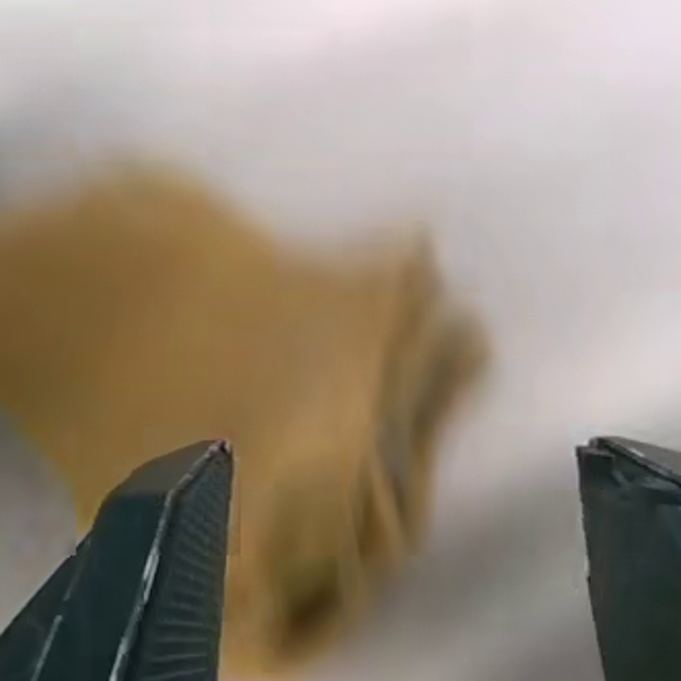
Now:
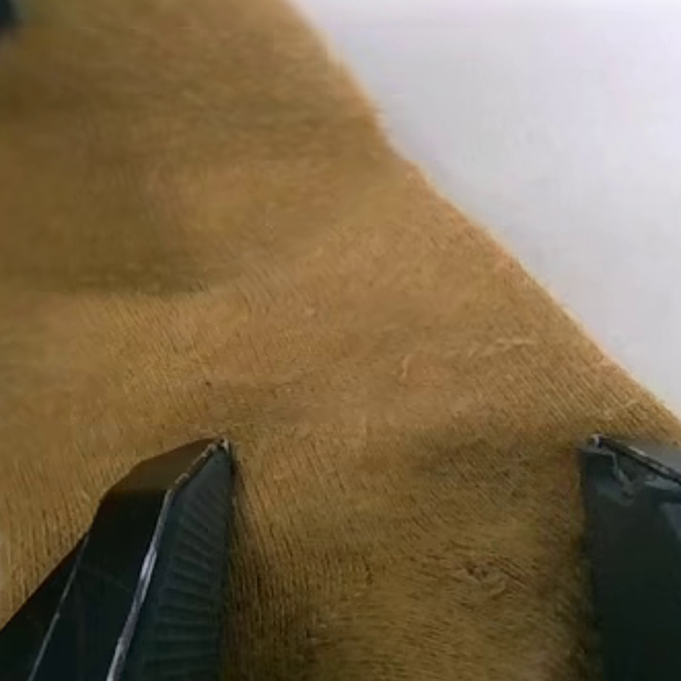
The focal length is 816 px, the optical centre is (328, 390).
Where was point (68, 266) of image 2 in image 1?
[113, 297]
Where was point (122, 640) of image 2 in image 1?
on the gripper
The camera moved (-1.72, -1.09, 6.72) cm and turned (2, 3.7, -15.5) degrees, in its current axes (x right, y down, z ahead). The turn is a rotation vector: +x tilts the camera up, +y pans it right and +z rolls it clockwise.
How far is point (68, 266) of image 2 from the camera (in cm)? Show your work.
Match in image 1: (113, 297)
Lens distortion: small
Corrected for the turn = (113, 297) rotated by (-2, -3.7, 15.5) degrees = (87, 262)
Disparity in x = 87 - 68 = 19 px
Pixels from centre = 87 - 328 = -241 px
Depth = (focal length × move right - pixels from centre × move ahead) / disparity = (816 × (-1.72) - (-241) × 6.72) / 19 = (-1403.52 - (-1619.52)) / 19 = 216 / 19 = 11.4 cm
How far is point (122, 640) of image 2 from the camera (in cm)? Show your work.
Match in image 1: it moves with the camera, so can't triangulate
Depth by eye ≈ 6.3 cm
